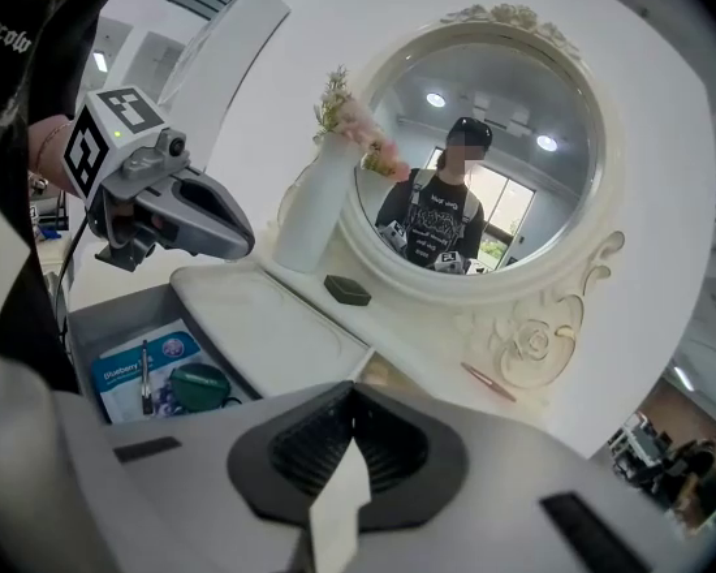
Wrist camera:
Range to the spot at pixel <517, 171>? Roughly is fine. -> 321 cm
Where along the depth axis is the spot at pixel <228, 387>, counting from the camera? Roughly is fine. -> 16 cm
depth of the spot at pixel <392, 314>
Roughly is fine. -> 34 cm
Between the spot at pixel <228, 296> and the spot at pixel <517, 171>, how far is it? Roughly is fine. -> 533 cm
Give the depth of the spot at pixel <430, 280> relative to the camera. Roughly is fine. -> 30 cm
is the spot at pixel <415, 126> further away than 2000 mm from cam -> yes
